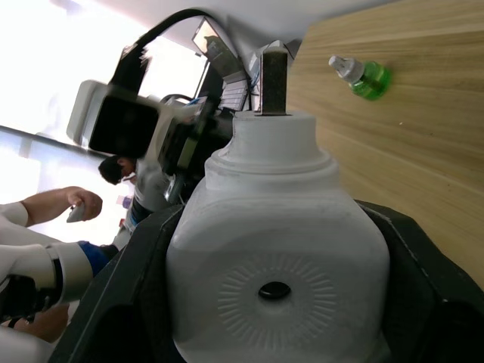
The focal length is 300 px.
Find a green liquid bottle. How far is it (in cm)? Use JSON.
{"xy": [368, 79], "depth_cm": 37.6}
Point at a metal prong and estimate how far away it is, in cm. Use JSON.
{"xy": [274, 57], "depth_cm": 7.4}
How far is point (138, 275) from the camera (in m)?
0.061
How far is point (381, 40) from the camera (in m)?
0.408
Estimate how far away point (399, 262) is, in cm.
6.8
